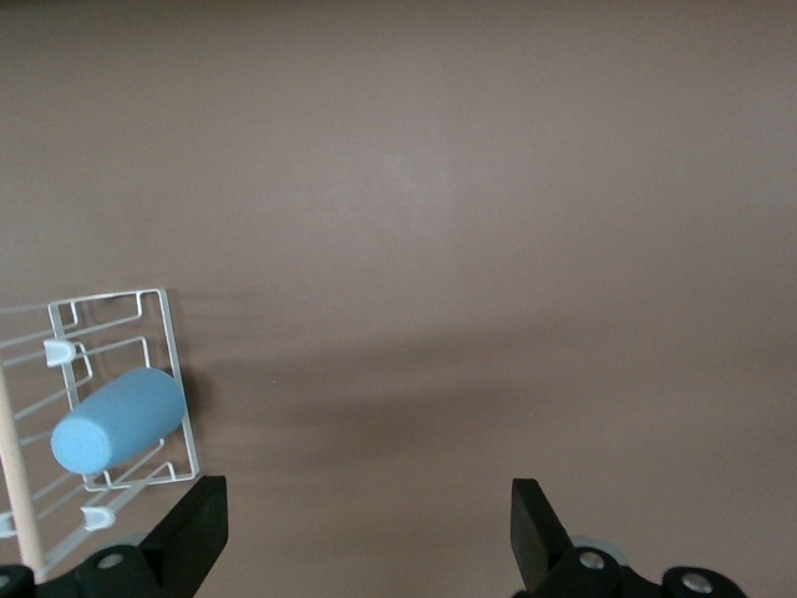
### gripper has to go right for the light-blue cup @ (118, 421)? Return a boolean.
false

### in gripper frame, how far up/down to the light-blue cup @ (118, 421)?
down by 7.0 centimetres

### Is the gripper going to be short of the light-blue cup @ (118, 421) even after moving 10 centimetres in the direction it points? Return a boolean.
true

